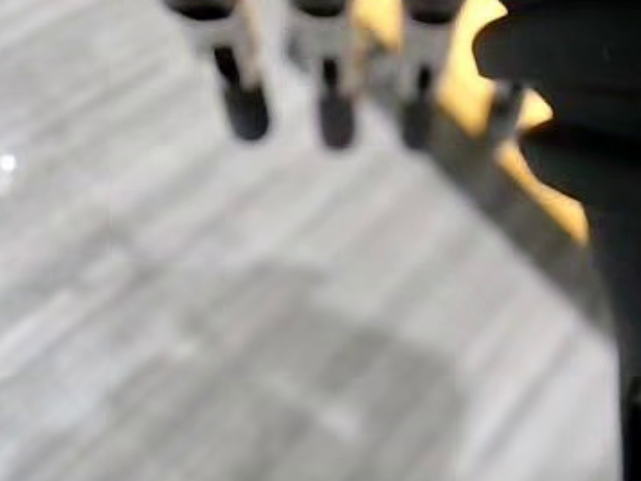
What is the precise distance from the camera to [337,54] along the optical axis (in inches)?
5.71

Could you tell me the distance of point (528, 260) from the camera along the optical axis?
61.9 centimetres

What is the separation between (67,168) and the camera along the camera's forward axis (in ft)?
1.83

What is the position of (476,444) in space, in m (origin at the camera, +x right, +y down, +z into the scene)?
(0.159, 0.206, 0.538)

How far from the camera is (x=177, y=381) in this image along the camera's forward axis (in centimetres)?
51.0

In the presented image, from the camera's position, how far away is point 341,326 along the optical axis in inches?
21.81

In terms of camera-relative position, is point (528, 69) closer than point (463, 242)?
Yes

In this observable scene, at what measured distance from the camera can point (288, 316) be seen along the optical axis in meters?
0.55

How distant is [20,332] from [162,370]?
12.7cm

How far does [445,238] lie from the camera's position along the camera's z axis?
0.61 metres

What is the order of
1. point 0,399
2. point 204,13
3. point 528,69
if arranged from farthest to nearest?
point 0,399 > point 204,13 > point 528,69

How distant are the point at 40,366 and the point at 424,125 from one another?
45.6 centimetres

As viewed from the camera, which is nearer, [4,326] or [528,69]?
[528,69]

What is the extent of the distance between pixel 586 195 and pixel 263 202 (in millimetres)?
524

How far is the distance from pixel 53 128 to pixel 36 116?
0.79 inches

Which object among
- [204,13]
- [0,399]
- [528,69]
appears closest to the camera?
[528,69]

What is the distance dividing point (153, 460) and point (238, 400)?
0.281 feet

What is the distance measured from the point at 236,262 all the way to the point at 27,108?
26.0 cm

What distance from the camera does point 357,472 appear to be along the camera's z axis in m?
0.51

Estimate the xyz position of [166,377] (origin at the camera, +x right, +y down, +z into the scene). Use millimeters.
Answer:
(-140, 126, 510)

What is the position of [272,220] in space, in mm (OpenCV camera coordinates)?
(-48, -21, 579)

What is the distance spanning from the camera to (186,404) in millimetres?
505

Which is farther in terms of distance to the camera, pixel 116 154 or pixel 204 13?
pixel 116 154
